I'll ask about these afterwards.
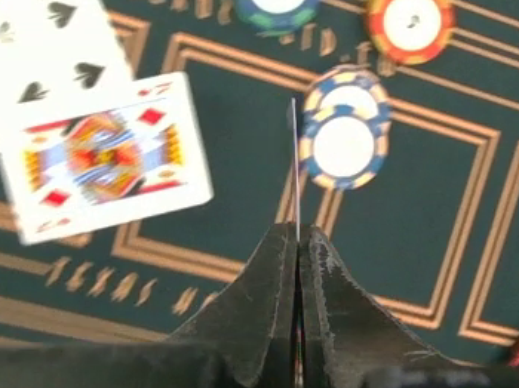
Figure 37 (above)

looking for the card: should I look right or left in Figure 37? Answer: Left
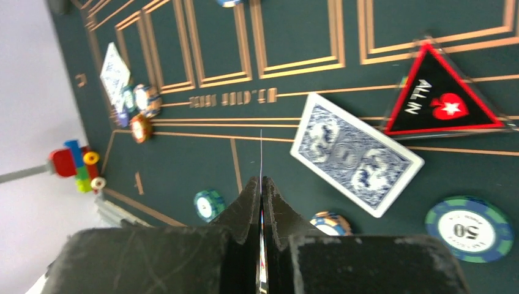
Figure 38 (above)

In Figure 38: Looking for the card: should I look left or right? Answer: Right
